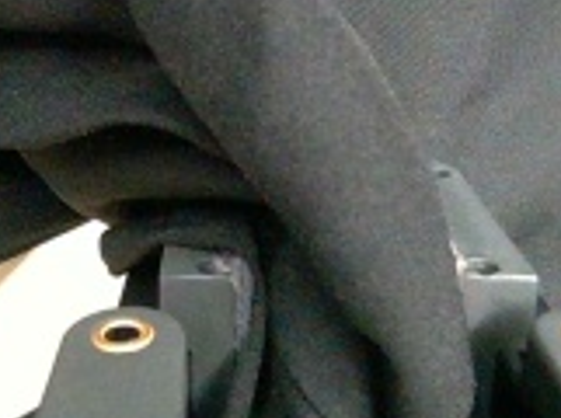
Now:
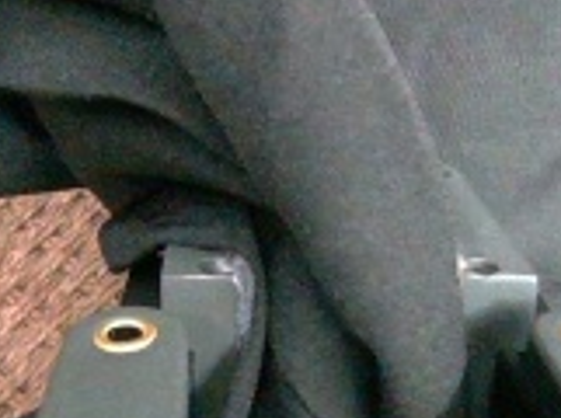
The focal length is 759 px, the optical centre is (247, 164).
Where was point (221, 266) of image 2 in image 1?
moved
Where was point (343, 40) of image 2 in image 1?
moved
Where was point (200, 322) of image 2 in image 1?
moved
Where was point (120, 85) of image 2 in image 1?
moved
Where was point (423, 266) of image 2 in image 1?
moved
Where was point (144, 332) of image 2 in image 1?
on the gripper
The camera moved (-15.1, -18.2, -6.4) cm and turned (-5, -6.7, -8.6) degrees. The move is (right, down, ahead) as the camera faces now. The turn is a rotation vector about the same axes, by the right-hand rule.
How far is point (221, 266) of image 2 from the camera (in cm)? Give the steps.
In image 1: it moved, so can't triangulate
Estimated depth ≈ 8.3 cm
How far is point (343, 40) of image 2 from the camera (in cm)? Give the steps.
In image 1: it moved, so can't triangulate
Estimated depth ≈ 7.0 cm
